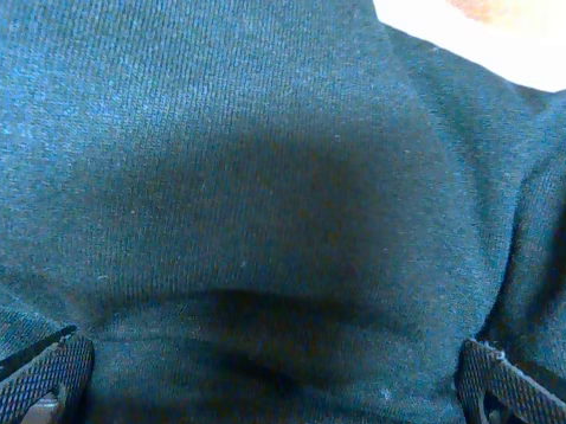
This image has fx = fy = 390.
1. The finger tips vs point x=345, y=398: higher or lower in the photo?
In the photo, the finger tips appear higher than point x=345, y=398.
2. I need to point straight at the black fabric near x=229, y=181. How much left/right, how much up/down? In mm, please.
Approximately 10 mm left and 38 mm up.
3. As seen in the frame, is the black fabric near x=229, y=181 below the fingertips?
No.
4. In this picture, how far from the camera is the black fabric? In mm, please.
It's 93 mm away.
